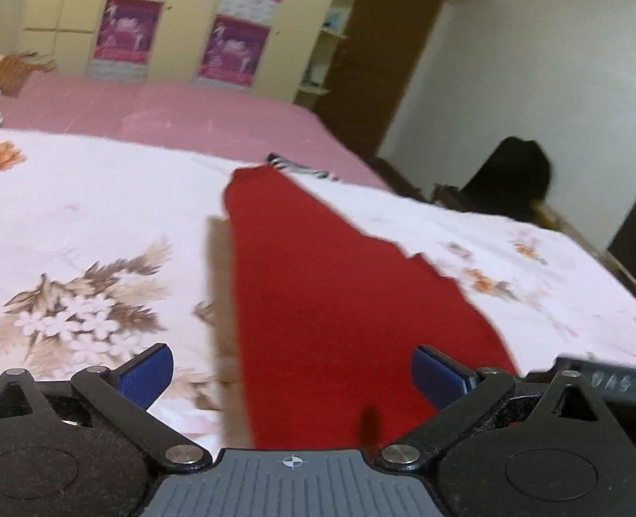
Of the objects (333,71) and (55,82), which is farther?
(333,71)

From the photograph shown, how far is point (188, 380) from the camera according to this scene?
0.654 ft

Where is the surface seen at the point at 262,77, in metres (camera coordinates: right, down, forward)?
(-0.376, -1.266, 2.337)

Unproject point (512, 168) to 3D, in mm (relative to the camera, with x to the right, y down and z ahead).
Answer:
(1294, -589, 2143)

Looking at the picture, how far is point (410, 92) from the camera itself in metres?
3.206

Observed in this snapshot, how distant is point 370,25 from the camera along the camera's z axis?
2680mm

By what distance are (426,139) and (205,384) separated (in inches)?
128.18

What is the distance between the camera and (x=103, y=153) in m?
0.361

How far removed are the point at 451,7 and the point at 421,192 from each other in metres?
1.818

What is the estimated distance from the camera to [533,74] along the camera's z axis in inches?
80.92

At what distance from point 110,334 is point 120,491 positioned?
0.182 meters

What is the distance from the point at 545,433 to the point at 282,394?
0.527ft

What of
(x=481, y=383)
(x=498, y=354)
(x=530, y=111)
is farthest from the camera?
(x=530, y=111)

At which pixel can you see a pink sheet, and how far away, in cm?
(175, 116), 121.9 cm

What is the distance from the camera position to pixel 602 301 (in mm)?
580

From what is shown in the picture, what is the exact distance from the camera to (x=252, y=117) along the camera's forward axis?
150.3 centimetres

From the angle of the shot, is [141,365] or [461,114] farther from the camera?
[461,114]

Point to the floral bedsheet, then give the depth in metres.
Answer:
(47,224), 0.242 metres

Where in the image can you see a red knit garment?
(332, 292)

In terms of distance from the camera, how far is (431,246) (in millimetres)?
485
